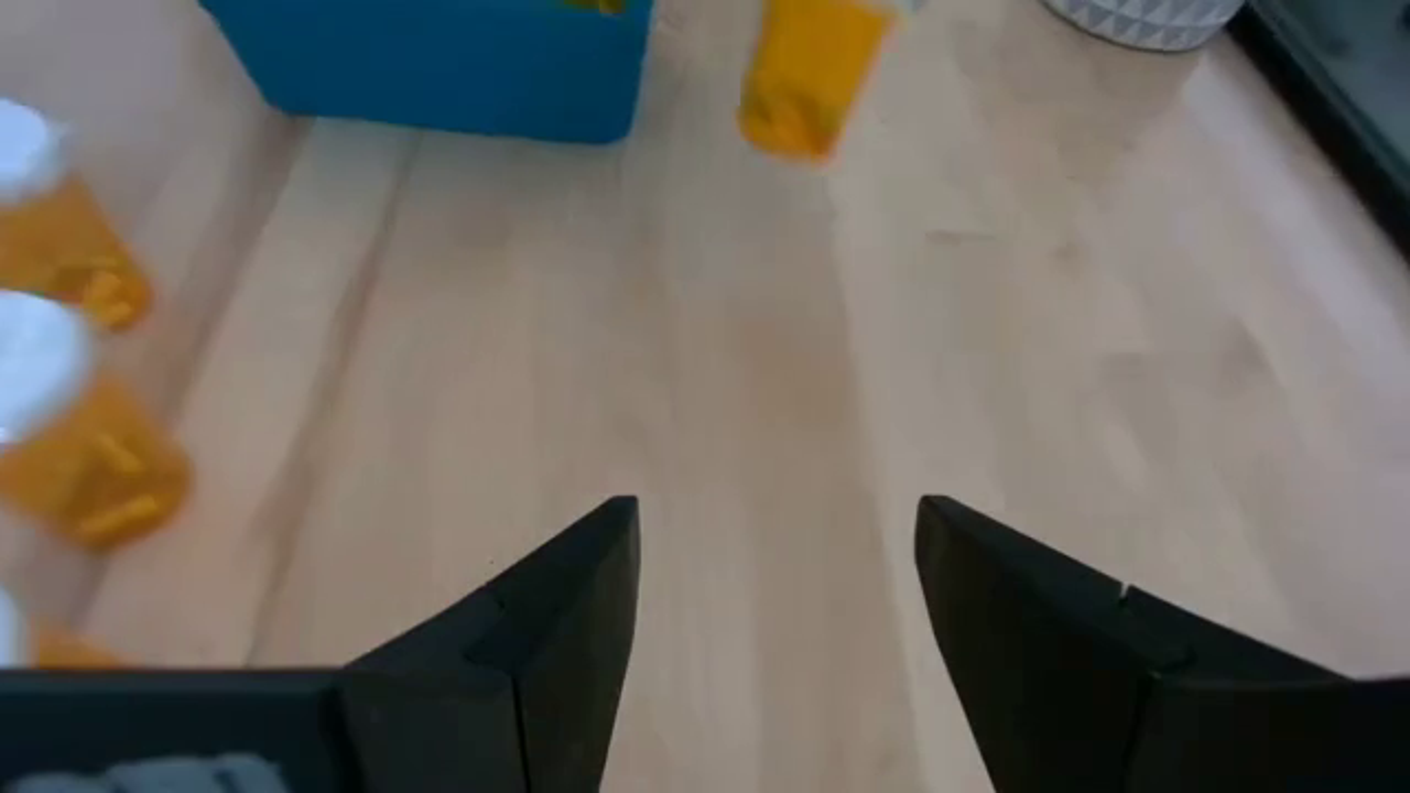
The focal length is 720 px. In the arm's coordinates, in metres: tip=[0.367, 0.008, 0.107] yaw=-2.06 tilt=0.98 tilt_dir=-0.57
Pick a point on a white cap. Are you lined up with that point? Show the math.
White cap: pixel (36, 164)
Going straight down, the gripper lands at: (700, 701)
Offset right in the image: about -0.195 m
Offset up in the image: about 0.121 m
Image right, in the arm's axes = (cos(yaw), sin(yaw)) = (cos(-2.06), sin(-2.06)) = (-0.470, -0.883)
Image up, in the arm's axes = (-sin(yaw), cos(yaw)) = (0.883, -0.470)
Move = offset right * image right + offset up * image up = -0.195 * (-0.470, -0.883) + 0.121 * (0.883, -0.470) = (0.198, 0.115) m
New position = tip + move = (0.367, 0.008) + (0.198, 0.115) = (0.565, 0.123) m
Distance to move = sqrt(0.198^2 + 0.115^2) = 0.229 m
Lined up (within 0.02 m)? 0.229 >= 0.02, so no
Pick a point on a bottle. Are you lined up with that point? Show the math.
Bottle: pixel (95, 472)
Going straight down, the gripper lands at: (700, 701)
Offset right in the image: about -0.166 m
Offset up in the image: about 0.045 m
Image right, in the arm's axes = (cos(yaw), sin(yaw)) = (cos(-2.06), sin(-2.06)) = (-0.470, -0.883)
Image up, in the arm's axes = (-sin(yaw), cos(yaw)) = (0.883, -0.470)
Move = offset right * image right + offset up * image up = -0.166 * (-0.470, -0.883) + 0.045 * (0.883, -0.470) = (0.118, 0.125) m
New position = tip + move = (0.367, 0.008) + (0.118, 0.125) = (0.485, 0.133) m
Distance to move = sqrt(0.118^2 + 0.125^2) = 0.172 m
Lined up (within 0.02 m)? 0.172 >= 0.02, so no
